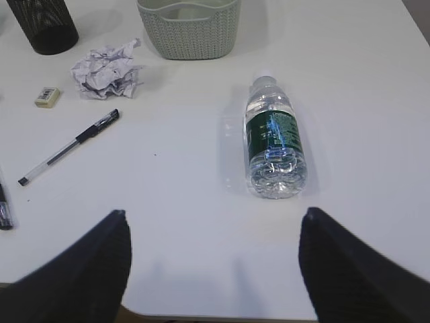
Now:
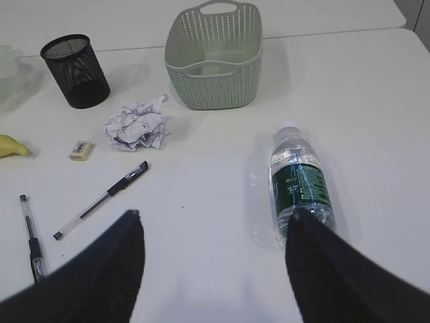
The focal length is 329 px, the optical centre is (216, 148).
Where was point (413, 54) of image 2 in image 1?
[392, 10]
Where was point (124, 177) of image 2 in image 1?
[93, 124]
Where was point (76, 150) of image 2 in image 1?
[42, 96]
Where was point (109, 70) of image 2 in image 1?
[78, 16]
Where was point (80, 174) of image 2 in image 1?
[46, 121]
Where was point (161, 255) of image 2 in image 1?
[132, 200]
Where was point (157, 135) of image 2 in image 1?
[129, 83]
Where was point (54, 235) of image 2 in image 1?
[19, 181]
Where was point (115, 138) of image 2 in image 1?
[83, 84]
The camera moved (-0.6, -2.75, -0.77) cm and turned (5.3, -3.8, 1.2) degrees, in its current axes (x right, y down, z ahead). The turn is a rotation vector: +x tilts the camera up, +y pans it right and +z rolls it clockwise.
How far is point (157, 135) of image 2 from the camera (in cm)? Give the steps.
Same point in image 1: (129, 83)
Lens distortion: small
Without the rotation = (129, 83) rotated by (-5.3, 3.8, -1.2) degrees = (152, 116)
Parallax in y = 116 - 135 = -19 px
Pixels from centre = 116 - 148 = -32 px
Depth = (focal length * move down - pixels from centre * move ahead) / parallax = (329 * (-2.75) - (-32) * (-0.77)) / (-19) = (-904.75 - 24.64) / (-19) = -929.39 / (-19) = 48.9 cm
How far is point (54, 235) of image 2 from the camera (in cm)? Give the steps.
Same point in image 1: (19, 181)
Lens distortion: small
Without the rotation = (19, 181) rotated by (-5.3, 3.8, -1.2) degrees = (46, 214)
Parallax in y = 214 - 235 = -21 px
Pixels from centre = 214 - 148 = 66 px
Depth = (focal length * move down - pixels from centre * move ahead) / parallax = (329 * (-2.75) - 66 * (-0.77)) / (-21) = (-904.75 - (-50.82)) / (-21) = -853.93 / (-21) = 40.7 cm
